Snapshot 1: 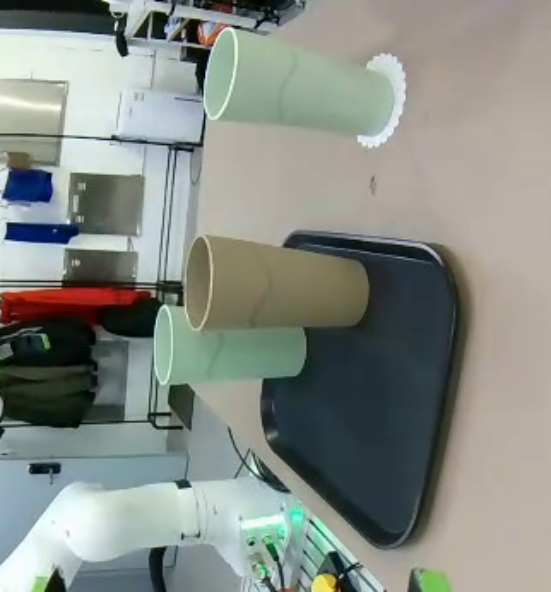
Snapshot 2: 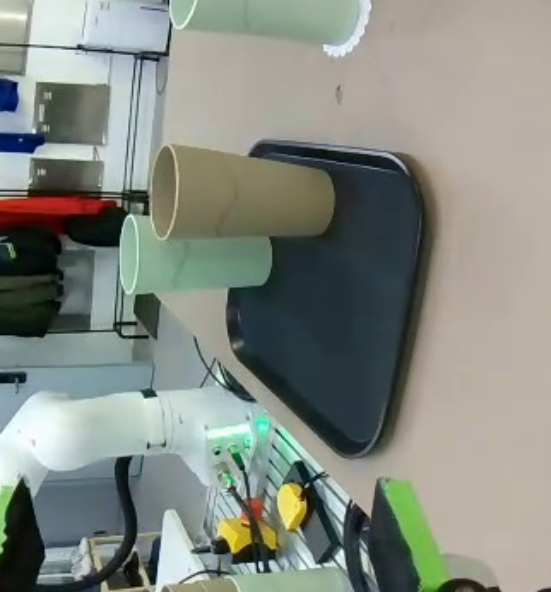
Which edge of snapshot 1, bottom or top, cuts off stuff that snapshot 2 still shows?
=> Bottom.
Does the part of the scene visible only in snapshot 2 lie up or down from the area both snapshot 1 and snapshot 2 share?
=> Down.
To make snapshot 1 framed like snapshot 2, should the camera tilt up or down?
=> Down.
